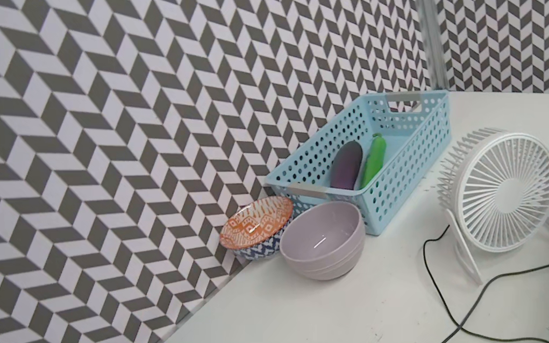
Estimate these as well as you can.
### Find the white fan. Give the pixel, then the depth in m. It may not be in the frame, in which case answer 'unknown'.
(502, 190), 0.338m

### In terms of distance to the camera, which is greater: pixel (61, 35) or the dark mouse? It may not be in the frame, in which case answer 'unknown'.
unknown

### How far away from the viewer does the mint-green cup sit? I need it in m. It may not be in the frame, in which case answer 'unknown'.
unknown

